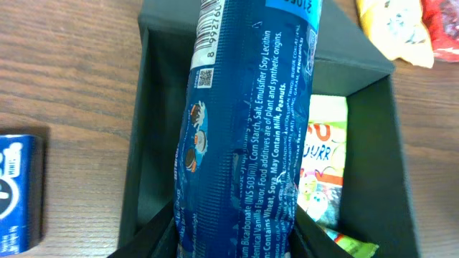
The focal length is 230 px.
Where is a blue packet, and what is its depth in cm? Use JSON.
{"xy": [246, 115], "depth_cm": 6.5}
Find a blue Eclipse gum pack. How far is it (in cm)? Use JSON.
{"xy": [21, 147], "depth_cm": 15.8}
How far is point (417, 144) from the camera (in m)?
0.293
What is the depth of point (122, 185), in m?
0.191
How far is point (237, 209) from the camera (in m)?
0.063
